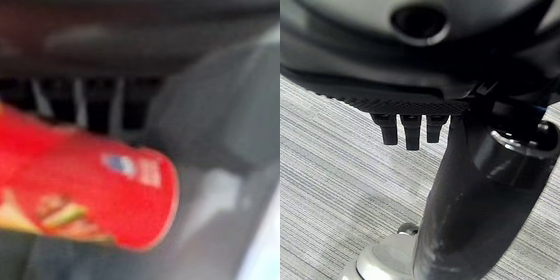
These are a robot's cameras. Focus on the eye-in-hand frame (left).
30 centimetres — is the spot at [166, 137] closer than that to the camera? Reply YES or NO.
YES.
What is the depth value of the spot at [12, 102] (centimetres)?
About 13.8 centimetres.
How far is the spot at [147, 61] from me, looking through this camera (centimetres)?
About 6.8 centimetres.
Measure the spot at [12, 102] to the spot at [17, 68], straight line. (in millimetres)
About 77 millimetres.
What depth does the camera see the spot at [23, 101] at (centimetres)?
About 14.1 centimetres.
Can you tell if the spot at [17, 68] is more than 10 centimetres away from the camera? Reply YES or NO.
NO.
